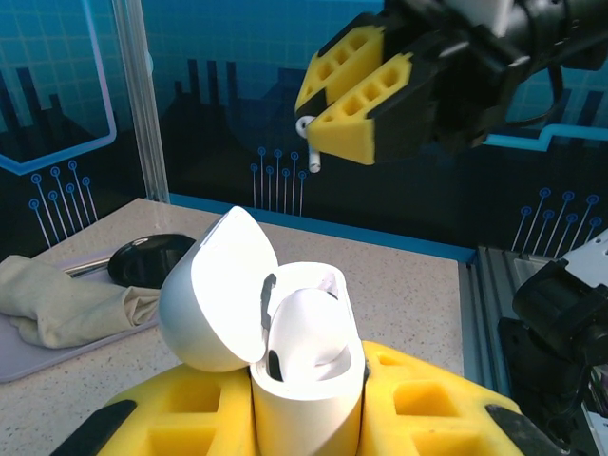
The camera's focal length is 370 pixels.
real distance the point at 123,179 to the point at 389,382 (cm):
85.3
distance from camera to the point at 185,167 (cm):
85.9
depth reading for the point at 389,382 (cm):
6.8
the point at 173,123 camera depth (cm):
81.4
